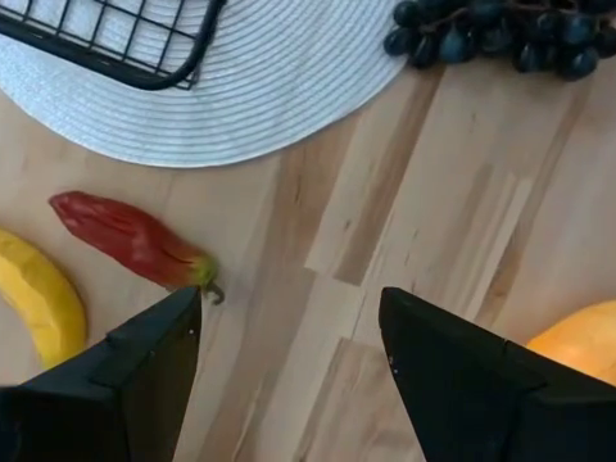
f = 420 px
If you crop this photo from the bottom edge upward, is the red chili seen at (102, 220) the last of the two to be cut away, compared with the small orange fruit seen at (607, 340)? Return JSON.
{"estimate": "yes"}
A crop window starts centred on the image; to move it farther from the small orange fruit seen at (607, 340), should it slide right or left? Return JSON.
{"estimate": "left"}
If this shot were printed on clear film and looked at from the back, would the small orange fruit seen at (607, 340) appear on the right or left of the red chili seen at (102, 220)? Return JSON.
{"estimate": "left"}
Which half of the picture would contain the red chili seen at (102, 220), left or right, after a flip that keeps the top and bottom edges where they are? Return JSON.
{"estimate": "right"}
